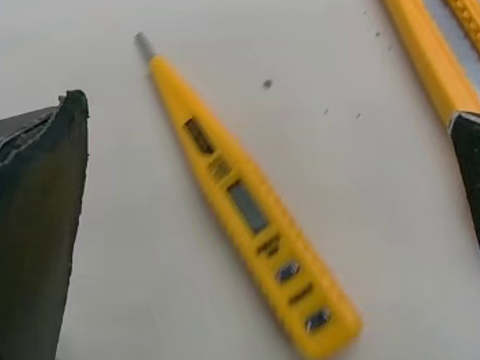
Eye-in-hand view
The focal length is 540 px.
Question: width of the yellow tester pen at x=319, y=318?
Answer: Approximately 18 mm

